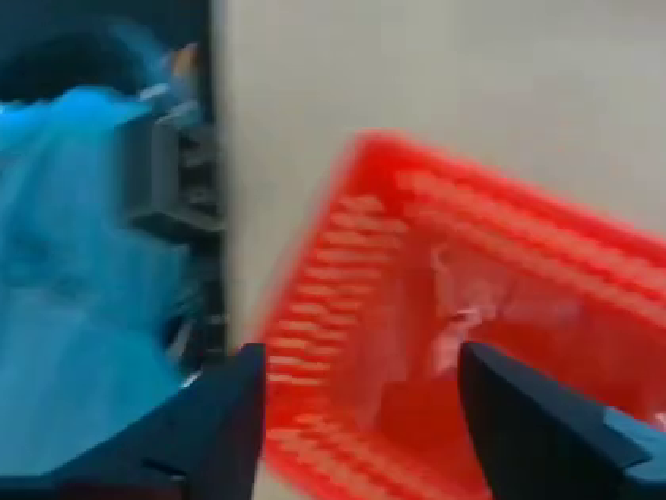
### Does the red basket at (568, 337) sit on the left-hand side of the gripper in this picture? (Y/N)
N.

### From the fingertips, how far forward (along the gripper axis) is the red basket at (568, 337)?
~0.093 m.

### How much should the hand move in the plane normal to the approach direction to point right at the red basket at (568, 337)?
0.087 m to the right, 0.037 m down.

